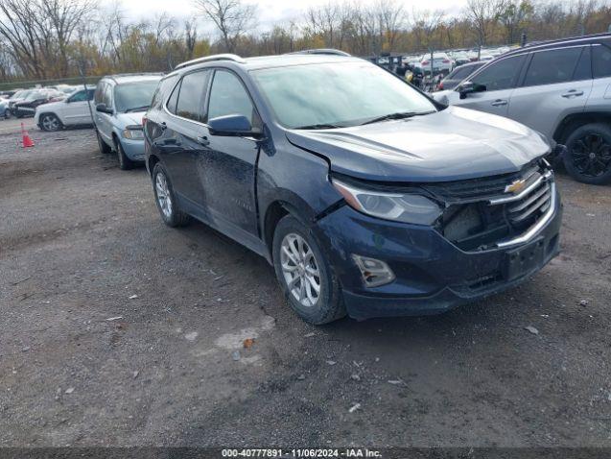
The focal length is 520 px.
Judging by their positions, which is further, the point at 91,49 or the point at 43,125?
the point at 91,49

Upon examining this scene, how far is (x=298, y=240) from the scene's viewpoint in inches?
145

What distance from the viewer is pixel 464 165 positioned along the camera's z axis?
10.3ft

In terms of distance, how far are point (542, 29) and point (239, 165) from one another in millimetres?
44929

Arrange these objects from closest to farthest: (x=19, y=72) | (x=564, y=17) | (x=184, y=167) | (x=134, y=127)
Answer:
(x=184, y=167) < (x=134, y=127) < (x=564, y=17) < (x=19, y=72)

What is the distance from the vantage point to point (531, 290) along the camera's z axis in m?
4.12

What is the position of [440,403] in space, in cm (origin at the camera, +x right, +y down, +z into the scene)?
(76, 97, 294)

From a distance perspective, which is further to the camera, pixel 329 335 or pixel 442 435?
pixel 329 335

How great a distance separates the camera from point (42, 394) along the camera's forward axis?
10.9ft

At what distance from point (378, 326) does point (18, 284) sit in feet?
11.9

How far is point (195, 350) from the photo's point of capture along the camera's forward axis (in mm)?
3693

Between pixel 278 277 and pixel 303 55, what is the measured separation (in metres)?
2.35

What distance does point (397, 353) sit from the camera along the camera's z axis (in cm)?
344

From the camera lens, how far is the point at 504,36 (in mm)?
47797

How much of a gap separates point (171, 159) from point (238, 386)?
10.4 ft

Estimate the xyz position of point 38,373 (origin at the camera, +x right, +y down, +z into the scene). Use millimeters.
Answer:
(-1817, 977, 3575)

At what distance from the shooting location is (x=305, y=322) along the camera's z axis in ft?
12.7

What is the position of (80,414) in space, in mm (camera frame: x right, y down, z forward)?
(-1333, 1092, 3102)

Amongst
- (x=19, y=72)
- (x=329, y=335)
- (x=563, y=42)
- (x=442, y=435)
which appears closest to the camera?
(x=442, y=435)

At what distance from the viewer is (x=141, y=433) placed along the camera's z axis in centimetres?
289

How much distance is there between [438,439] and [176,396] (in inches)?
61.5

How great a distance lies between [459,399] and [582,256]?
2488mm

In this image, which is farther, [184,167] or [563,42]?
[563,42]
